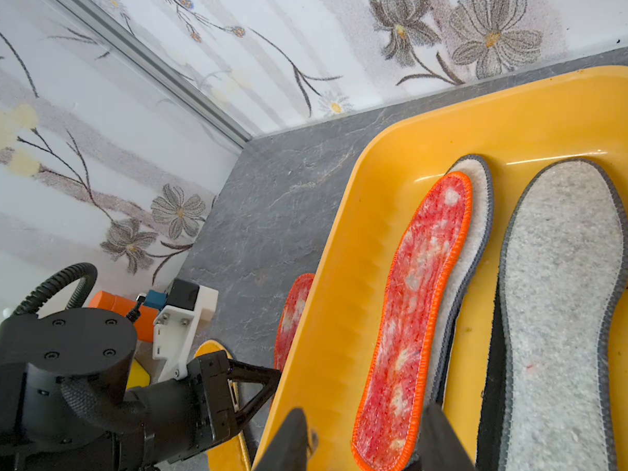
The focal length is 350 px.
end effector tip to the grey-white felt insole at (566, 256) distance: 21.2cm
the red-orange insole at (387, 424) left/right of gripper: Right
fingertip plane to the red-orange insole at (387, 424): 10.6cm
